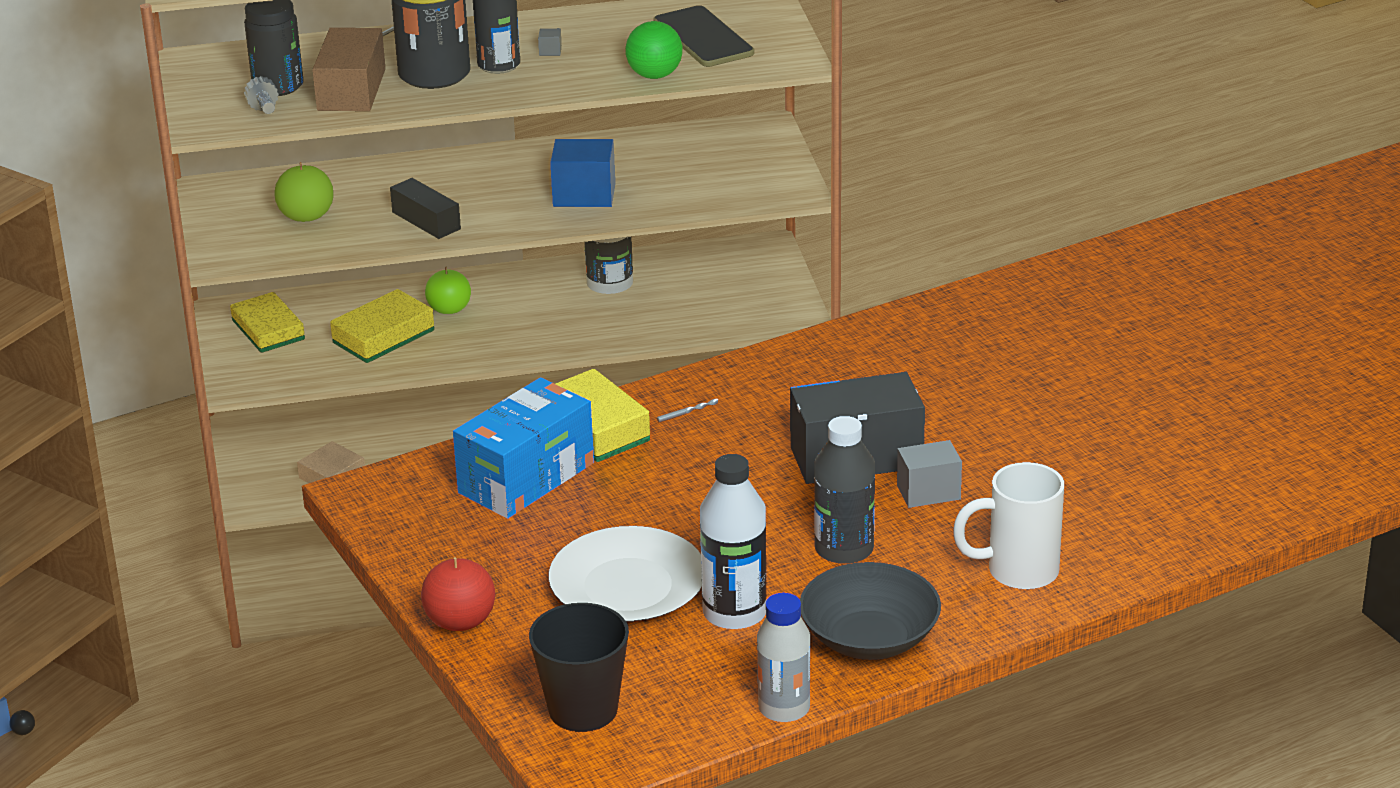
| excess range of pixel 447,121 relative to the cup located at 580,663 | 0.98 m |
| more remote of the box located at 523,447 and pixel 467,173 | Pixel 467,173 |
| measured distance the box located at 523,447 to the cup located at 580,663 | 0.36 m |
